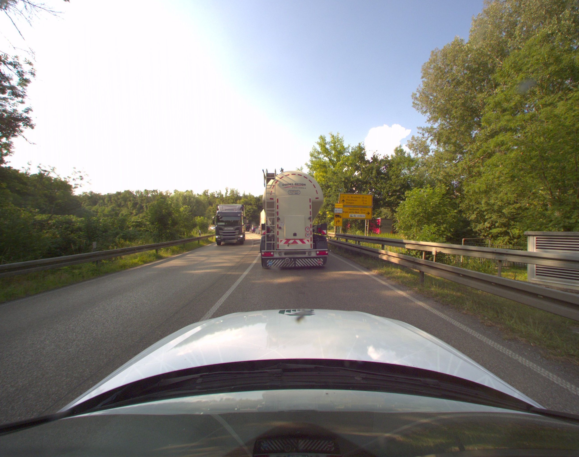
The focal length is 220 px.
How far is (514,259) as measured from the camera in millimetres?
5640

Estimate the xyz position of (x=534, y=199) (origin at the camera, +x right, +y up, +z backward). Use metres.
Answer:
(11.16, 1.26, -10.01)

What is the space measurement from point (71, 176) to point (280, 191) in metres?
20.1

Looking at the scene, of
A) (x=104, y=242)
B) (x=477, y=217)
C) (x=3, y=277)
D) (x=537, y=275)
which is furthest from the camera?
(x=477, y=217)

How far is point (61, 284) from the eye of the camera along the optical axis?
240 inches

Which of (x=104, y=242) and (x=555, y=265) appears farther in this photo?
(x=104, y=242)

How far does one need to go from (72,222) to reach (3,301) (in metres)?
20.4

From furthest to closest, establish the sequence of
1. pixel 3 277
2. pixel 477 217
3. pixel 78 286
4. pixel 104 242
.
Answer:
1. pixel 477 217
2. pixel 104 242
3. pixel 78 286
4. pixel 3 277

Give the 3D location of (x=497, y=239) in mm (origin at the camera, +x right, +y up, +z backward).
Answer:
(20192, -1252, -21442)

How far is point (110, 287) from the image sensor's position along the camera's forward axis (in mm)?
5854

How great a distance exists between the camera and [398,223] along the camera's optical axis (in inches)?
613

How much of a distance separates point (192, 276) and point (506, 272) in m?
11.9

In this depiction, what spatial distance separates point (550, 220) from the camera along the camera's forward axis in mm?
8368

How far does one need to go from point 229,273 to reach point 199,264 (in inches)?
113

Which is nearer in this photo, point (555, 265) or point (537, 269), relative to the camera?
point (555, 265)

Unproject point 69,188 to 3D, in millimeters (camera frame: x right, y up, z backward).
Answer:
(-18498, 3116, -17877)

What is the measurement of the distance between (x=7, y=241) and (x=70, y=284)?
10127 millimetres

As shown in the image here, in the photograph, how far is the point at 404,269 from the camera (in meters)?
7.53

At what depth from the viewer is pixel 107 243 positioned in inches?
579

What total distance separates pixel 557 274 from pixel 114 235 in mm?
23133

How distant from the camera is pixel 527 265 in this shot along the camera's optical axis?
22.1ft

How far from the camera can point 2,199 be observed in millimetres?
10618

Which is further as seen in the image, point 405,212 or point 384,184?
point 384,184
